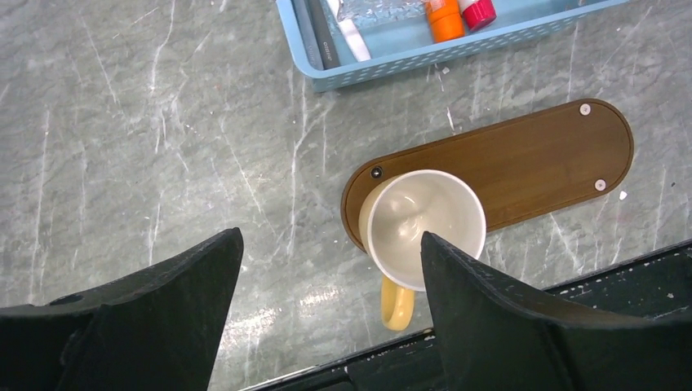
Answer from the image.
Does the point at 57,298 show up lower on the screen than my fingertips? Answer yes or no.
Yes.
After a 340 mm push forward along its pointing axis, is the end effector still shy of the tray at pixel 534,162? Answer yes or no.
No.
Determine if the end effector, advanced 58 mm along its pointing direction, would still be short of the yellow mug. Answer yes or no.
Yes.
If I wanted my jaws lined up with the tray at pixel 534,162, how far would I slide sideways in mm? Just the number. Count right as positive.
+193
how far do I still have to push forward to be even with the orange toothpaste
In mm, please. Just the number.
259
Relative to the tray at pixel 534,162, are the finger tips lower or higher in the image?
Lower.
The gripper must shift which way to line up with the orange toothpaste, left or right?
right
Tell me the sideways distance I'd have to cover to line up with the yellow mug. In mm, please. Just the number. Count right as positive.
+74
